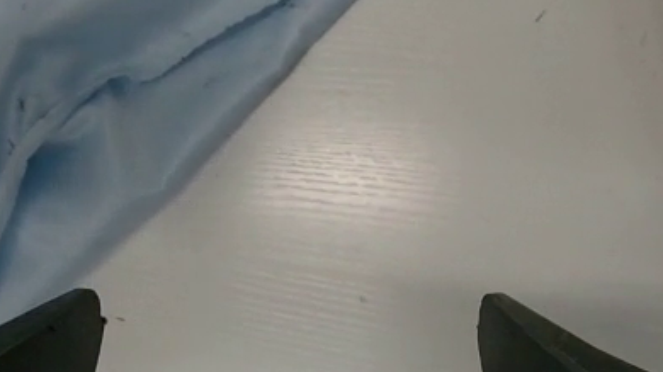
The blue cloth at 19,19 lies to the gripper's left.
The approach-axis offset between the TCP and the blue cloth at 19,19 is two hundred thirty-eight millimetres.
